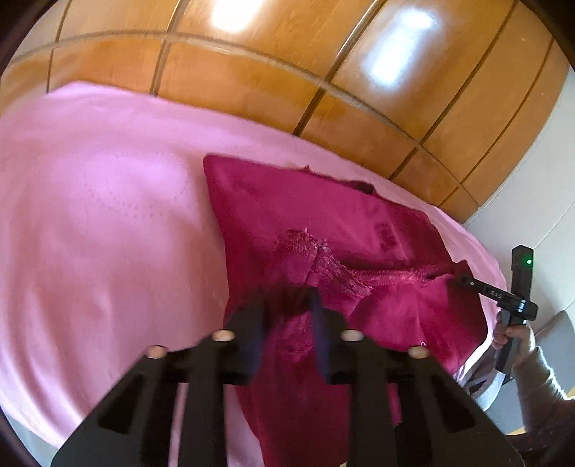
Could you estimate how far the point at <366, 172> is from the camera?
57.6 cm.

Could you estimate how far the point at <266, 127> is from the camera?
47.2 cm.

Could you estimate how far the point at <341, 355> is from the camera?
7.1 cm.

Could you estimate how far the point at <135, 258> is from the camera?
14.8 cm.

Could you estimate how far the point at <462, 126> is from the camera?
52.7 cm.

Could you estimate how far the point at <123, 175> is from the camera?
18.8 cm.

